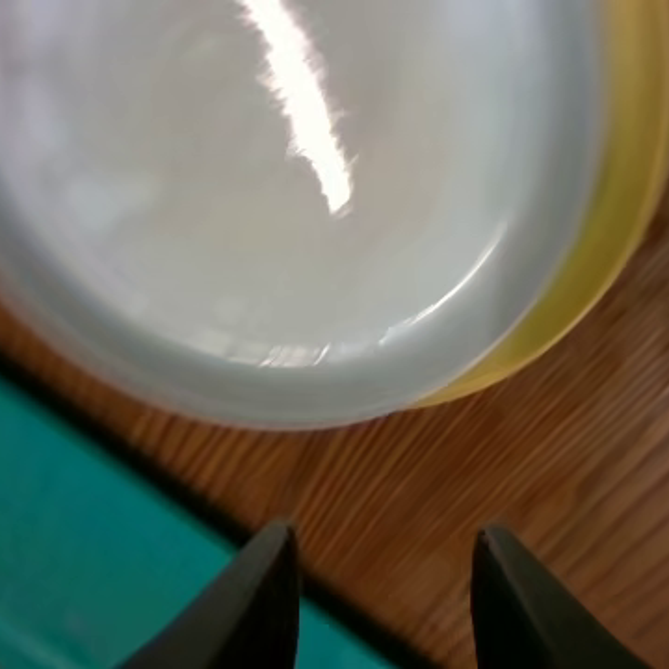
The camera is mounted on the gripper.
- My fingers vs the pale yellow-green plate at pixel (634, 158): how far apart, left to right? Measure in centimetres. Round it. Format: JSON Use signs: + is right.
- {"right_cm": 7}
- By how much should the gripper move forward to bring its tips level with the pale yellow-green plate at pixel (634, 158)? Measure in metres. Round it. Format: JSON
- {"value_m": 0.10}
